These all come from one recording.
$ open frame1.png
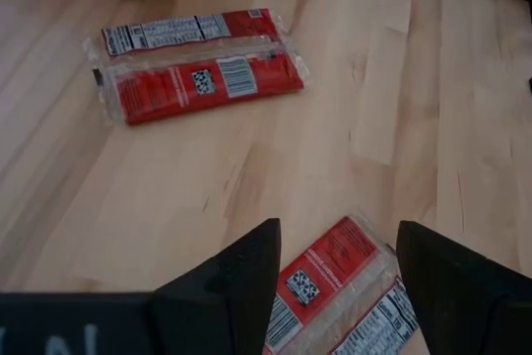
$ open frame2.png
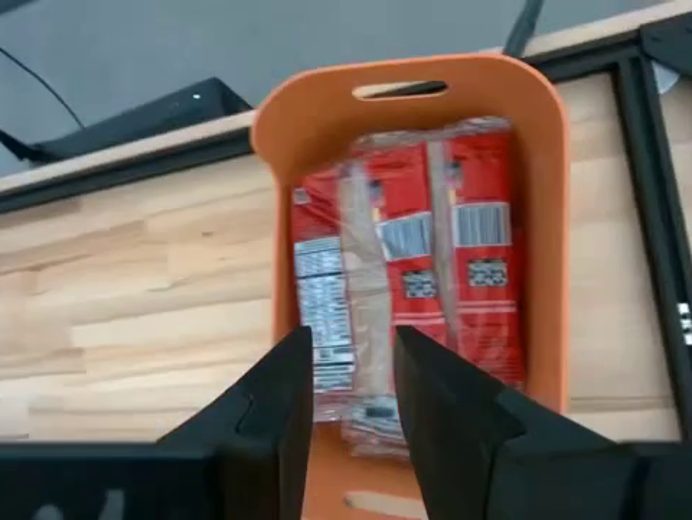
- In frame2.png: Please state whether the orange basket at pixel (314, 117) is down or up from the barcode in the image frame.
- up
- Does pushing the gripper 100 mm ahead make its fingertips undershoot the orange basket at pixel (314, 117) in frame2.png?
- yes
